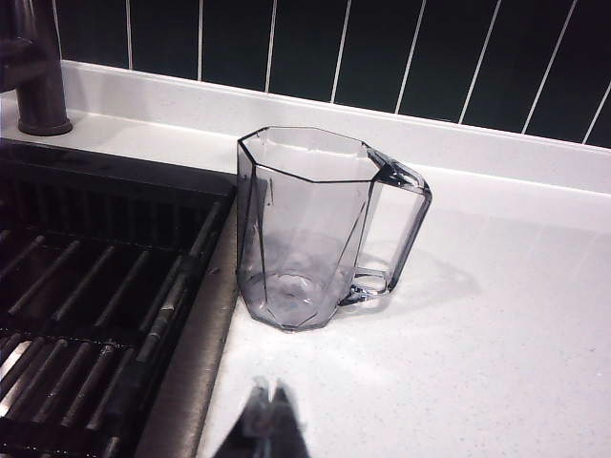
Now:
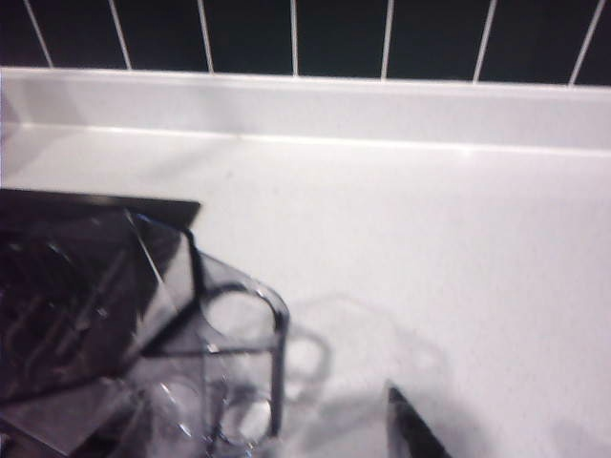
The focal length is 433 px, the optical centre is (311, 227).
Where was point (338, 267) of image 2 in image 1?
[383, 227]
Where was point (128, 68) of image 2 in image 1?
[198, 80]
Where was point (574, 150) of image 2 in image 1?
[523, 180]
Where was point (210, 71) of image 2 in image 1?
[266, 91]
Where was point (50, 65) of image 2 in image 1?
[130, 68]
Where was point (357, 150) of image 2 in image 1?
hidden
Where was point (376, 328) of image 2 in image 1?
[421, 260]
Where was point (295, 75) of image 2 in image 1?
[331, 103]
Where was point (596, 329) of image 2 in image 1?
[559, 271]
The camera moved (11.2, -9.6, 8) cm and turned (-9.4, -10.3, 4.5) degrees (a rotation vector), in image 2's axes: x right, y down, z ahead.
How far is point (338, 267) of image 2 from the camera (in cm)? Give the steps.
In image 1: (383, 227)
Lens distortion: small
Corrected for the turn = (383, 227) rotated by (9.4, 10.3, -4.5) degrees = (465, 144)
Parallax in x = 465 - 338 = 127 px
Pixels from centre = 465 - 311 = 154 px
Depth = (focal length * move right - pixels from centre * move ahead) / parallax = (433 * 11.2 - 154 * 8) / 127 = (4849.6 - 1232) / 127 = 3617.6 / 127 = 28.5 cm
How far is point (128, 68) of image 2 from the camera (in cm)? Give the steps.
In image 1: (198, 80)
Lens distortion: small
Corrected for the turn = (198, 80) rotated by (9.4, 10.3, -4.5) degrees = (259, 9)
Parallax in x = 259 - 128 = 131 px
Pixels from centre = 259 - 311 = -52 px
Depth = (focal length * move right - pixels from centre * move ahead) / parallax = (433 * 11.2 - (-52) * 8) / 131 = (4849.6 - (-416)) / 131 = 5265.6 / 131 = 40.2 cm
